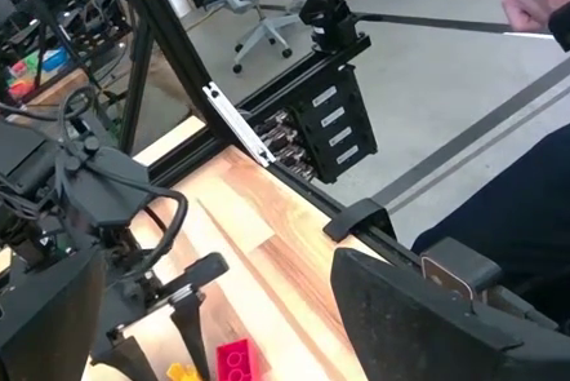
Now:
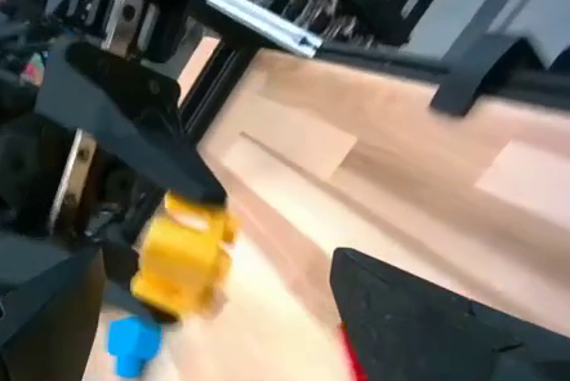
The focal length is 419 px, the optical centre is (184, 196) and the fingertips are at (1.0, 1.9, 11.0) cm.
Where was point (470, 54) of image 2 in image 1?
[354, 206]
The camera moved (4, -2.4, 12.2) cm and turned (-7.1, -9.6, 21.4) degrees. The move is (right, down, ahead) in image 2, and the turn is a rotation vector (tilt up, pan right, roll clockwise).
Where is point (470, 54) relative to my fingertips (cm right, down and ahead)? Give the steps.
Same point in image 1: (354, 206)
Lens distortion: small
With the camera's turn undone = (354, 206) rotated by (7.1, 9.6, -21.4) degrees = (425, 70)
Shift in x = 425 - 470 = -45 px
Pixels from centre = 425 - 184 = 241 px
Depth = (focal length * move right - pixels from centre * move ahead) / shift = (419 * 4 - 241 * 12.2) / (-45) = (1676 - 2940.2) / (-45) = -1264.2 / (-45) = 28.1 cm
Right of the camera: about 19.5 cm
Down from the camera: about -9.6 cm
Offset = (right, down, depth) - fingertips = (19.5, -9.6, 28.1) - (1.0, 1.9, 11.0) = (18.5, -11.5, 17.1) cm
Is that point where the fingertips would close? no
